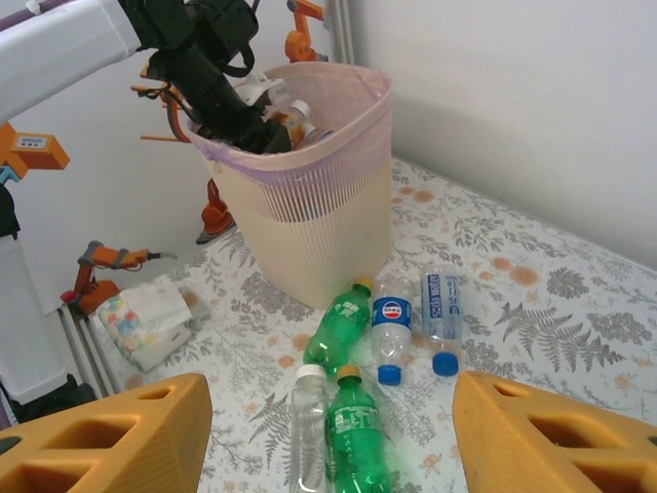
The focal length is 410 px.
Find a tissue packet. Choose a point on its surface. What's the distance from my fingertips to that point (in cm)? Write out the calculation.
Where the fingertips would meet: at (332, 393), depth ≈ 9.4 cm
Tissue packet: at (149, 319), depth ≈ 62.3 cm
Ahead = object depth − fingertip depth = 62.3 − 9.4 = 52.9 cm
Right of the fingertips ≈ -27.9 cm
Down from the fingertips ≈ 8.1 cm
Straight-line distance = √(ahead² + right² + down²) = √(52.9² + (-27.9)² + 8.1²) = 60.4 cm
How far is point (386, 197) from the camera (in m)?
0.614
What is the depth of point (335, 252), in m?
0.568
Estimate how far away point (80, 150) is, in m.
0.665
